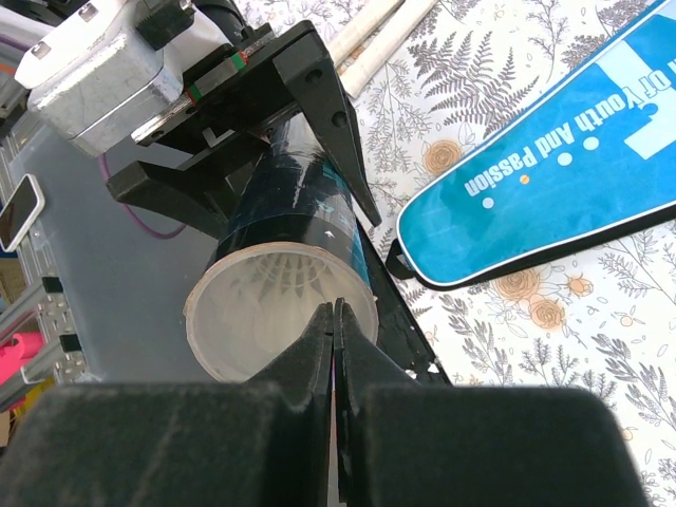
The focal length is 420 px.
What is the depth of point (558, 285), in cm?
39.0
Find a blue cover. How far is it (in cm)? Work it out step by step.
Position in the image: (583, 164)
Opposite edges: (526, 112), (618, 227)
Apparent span = sqrt((618 - 526)^2 + (227 - 112)^2) = 147 px
Real span ≈ 13.4 cm
Distance = focal length * real span / apparent span = 420 * 13.4 / 147 = 38.3 cm
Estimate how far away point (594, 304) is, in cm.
37.7
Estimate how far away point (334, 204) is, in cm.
17.8
